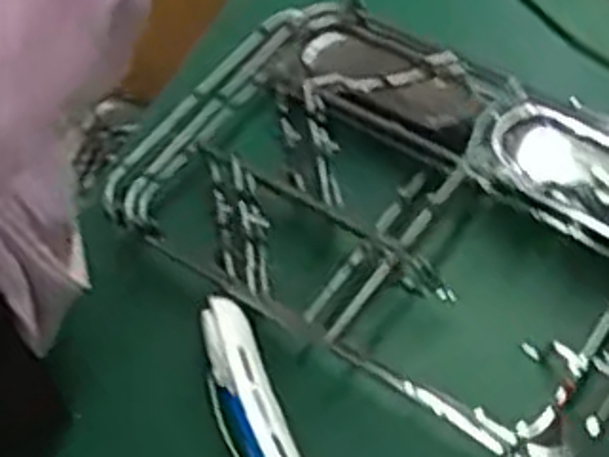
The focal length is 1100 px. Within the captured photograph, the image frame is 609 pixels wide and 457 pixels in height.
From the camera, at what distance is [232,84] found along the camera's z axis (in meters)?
0.788

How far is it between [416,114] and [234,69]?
0.143 meters

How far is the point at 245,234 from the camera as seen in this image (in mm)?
720

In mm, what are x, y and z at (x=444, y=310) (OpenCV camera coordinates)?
(89, 51, 692)

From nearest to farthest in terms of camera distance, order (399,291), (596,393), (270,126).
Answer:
1. (596,393)
2. (399,291)
3. (270,126)

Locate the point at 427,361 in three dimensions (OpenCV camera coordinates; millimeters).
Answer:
(77, 83, 686)

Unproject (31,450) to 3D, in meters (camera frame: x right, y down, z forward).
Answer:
(-0.131, 0.106, 0.536)

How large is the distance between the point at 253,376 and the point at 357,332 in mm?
93

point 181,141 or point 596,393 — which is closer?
point 596,393

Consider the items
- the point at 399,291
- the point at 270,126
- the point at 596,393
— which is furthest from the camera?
the point at 270,126

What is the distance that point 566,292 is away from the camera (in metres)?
0.691

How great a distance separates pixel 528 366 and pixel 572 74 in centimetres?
18.8

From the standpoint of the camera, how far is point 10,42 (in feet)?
0.923

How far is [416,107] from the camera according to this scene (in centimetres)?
74.0

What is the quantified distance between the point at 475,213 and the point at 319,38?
16.9 centimetres

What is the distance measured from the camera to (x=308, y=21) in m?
0.788

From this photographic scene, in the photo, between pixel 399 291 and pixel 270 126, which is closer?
pixel 399 291

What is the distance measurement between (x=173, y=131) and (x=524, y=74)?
0.239 metres

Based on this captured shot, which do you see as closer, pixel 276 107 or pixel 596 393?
pixel 596 393

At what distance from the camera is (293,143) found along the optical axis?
0.770 metres

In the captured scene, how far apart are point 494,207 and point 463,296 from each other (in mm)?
71

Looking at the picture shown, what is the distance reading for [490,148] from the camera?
70.5cm

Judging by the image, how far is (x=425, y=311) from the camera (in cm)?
69.6
